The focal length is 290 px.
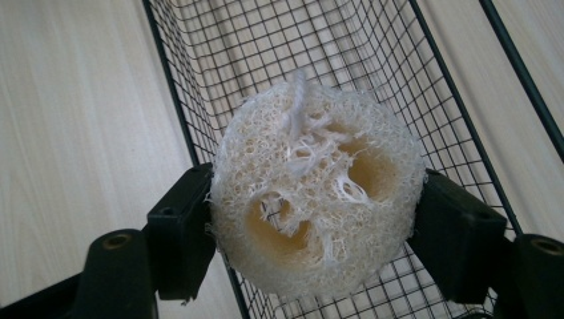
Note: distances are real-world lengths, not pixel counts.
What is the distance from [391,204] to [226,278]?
185 millimetres

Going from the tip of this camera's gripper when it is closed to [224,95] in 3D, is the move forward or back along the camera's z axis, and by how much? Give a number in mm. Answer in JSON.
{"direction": "forward", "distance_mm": 129}

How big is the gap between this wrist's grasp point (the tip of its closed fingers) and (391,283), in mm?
155

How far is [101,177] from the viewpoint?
0.775 feet

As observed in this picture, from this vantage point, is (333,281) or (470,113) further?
(470,113)

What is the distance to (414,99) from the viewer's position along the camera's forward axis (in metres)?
0.232

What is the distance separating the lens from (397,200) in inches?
2.85

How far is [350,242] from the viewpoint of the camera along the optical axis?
0.069 meters

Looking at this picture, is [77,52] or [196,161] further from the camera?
[77,52]

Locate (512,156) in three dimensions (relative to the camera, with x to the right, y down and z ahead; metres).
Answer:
(0.180, -0.002, 0.224)

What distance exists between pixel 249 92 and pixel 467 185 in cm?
18.7

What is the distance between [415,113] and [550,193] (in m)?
0.116

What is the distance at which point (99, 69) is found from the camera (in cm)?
24.9

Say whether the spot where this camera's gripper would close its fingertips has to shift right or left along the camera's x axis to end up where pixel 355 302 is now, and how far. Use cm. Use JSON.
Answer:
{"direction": "right", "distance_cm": 4.7}

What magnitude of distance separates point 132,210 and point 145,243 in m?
0.196

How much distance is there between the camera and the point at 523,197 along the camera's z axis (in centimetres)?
21.9

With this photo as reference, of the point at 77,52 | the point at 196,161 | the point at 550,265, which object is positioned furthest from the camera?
the point at 77,52

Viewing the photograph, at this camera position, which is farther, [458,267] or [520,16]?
[520,16]

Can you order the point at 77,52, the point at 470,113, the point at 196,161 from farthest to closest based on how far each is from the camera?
the point at 77,52 → the point at 470,113 → the point at 196,161

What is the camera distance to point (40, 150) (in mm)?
241

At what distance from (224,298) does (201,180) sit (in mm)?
176

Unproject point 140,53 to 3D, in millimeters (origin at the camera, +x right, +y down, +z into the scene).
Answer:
(-122, -91, 249)

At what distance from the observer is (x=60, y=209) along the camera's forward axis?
0.234 m

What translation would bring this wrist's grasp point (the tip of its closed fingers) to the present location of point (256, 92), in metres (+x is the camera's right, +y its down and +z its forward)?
(-0.030, -0.062, 0.127)

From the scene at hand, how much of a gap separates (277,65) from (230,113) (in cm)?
5.6

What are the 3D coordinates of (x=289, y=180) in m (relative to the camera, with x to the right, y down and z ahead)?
(0.002, 0.005, 0.066)

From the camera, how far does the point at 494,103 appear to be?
22.9 cm
